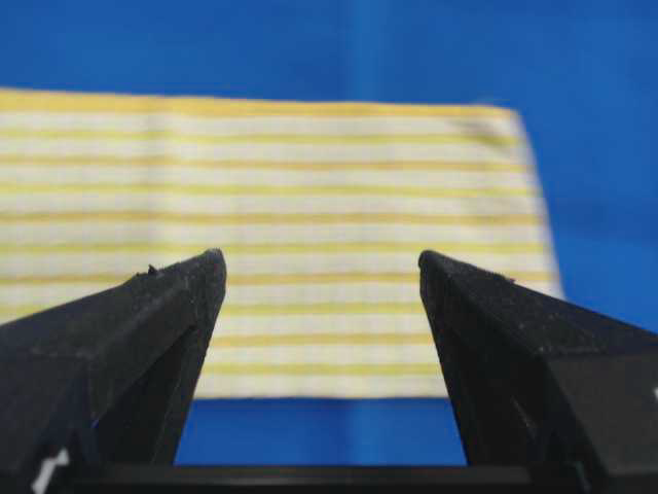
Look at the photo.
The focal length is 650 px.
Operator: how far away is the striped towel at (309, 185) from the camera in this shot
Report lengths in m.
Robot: ~0.293 m.
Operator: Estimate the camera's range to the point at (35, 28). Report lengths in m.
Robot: ~0.303 m.
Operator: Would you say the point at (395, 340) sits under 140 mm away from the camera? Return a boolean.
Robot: False
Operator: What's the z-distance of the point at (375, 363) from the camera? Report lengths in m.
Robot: ~0.275 m.
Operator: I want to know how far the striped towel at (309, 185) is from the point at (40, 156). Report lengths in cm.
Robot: ~11.8 cm.
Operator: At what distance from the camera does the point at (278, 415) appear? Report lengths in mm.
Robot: ~267 mm.
